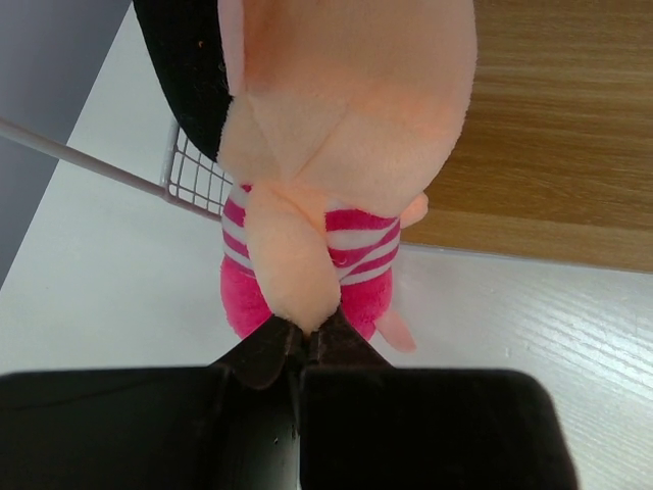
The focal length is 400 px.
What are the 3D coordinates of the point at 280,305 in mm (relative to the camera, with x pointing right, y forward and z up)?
(-13, 109, -15)

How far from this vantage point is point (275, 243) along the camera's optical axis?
0.359 feet

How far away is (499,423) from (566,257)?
7.33 inches

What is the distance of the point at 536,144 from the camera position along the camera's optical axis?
196 millimetres

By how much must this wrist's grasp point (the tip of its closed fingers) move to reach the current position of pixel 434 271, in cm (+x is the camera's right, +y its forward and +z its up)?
(6.1, 6.0, 0.6)

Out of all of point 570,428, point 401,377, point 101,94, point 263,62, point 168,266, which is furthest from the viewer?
point 101,94

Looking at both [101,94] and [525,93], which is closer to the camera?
[525,93]

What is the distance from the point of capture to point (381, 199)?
0.114m

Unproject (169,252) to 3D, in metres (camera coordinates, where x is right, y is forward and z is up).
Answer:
(-0.097, 0.241, -0.001)

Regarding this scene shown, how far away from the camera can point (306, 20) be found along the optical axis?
0.090m

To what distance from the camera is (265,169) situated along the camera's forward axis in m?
0.110

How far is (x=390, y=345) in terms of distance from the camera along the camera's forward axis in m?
0.209

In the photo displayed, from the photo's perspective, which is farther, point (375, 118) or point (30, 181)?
point (30, 181)

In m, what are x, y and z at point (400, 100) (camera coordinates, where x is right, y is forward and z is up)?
(0.018, 0.100, 0.038)

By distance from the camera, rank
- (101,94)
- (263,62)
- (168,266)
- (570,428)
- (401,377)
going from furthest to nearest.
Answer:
(101,94), (168,266), (570,428), (263,62), (401,377)

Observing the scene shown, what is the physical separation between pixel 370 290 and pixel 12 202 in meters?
0.273

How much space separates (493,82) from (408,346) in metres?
0.143

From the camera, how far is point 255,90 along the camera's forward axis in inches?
3.90

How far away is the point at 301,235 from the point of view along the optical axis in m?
0.111

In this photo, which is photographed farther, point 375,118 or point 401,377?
point 375,118

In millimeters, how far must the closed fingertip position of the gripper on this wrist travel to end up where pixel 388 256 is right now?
31

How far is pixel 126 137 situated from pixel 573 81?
0.260m

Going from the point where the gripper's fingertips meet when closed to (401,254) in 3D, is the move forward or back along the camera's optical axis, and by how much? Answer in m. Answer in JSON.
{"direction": "forward", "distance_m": 0.064}

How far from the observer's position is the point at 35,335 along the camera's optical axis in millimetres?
256

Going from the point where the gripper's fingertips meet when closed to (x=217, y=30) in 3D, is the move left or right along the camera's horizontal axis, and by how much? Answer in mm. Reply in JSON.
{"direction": "left", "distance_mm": 21}

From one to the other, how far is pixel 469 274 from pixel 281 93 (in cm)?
14.5

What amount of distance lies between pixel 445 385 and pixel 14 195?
0.336 meters
